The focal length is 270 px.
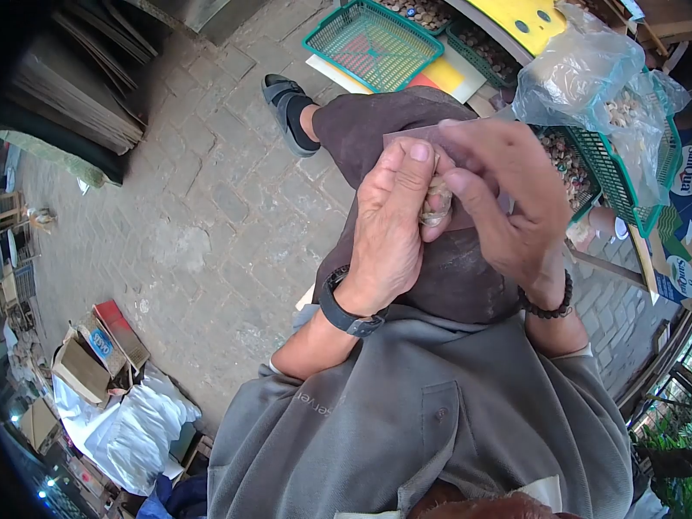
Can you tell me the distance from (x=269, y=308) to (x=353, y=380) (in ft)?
2.681

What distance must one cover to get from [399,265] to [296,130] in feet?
1.637

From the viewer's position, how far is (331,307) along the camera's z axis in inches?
9.25

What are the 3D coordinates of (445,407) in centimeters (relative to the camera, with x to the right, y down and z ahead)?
(8.3, 12.9, 19.4)

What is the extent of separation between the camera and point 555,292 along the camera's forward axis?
0.569ft

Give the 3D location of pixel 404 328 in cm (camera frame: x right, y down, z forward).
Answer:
(7.0, 8.4, 31.1)

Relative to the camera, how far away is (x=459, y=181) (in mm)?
157

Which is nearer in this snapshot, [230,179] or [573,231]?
[573,231]

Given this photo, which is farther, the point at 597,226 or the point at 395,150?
the point at 597,226

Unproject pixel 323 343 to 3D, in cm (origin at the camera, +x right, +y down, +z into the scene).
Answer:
(-2.4, 8.7, 26.7)

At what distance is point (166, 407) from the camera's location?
1.031 m

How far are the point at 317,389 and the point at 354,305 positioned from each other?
11.5 centimetres

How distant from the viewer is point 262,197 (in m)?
0.888

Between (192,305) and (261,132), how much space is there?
769 millimetres

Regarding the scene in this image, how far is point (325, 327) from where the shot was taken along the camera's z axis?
25.7 centimetres

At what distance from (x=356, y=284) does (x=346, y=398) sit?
4.29 inches

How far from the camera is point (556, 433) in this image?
135 mm

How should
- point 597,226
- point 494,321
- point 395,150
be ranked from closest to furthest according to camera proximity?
point 395,150, point 494,321, point 597,226

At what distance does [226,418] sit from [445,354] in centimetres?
25.7

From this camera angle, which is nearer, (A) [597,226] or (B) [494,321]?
(B) [494,321]

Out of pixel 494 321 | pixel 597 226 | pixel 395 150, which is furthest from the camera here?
pixel 597 226

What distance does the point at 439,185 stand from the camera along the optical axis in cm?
18.2

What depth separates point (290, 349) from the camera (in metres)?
0.295
